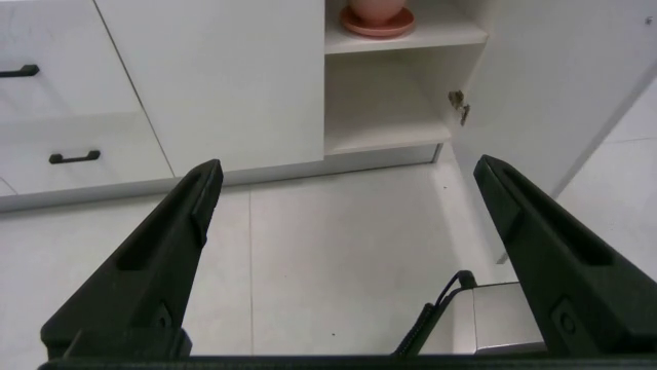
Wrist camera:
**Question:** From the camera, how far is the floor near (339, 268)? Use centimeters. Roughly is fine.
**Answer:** 80 centimeters

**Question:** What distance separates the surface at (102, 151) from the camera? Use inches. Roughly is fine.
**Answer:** 30 inches

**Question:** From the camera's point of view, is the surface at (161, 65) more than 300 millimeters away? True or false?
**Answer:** true

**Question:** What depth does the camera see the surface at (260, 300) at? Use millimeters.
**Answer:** 748 millimeters

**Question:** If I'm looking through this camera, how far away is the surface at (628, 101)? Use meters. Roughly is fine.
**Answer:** 0.51 meters

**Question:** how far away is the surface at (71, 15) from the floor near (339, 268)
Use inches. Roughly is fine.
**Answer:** 28 inches

